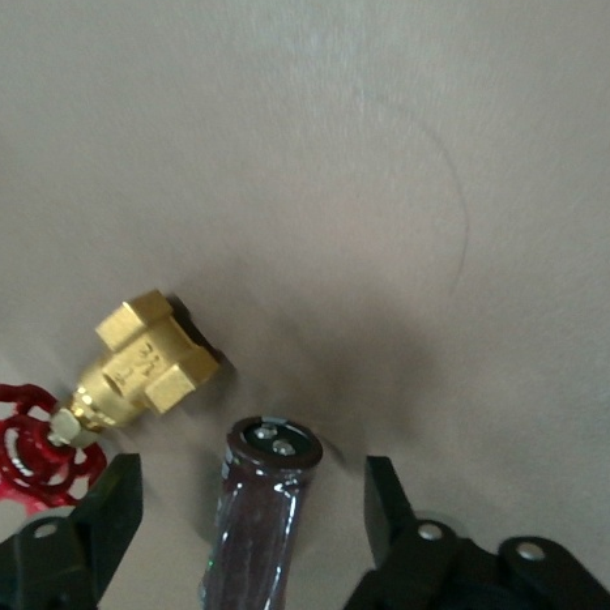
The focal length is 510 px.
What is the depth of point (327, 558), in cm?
17.2
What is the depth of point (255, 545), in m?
0.147
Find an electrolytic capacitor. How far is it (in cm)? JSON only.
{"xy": [260, 499], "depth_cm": 14.3}
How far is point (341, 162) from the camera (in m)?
0.148
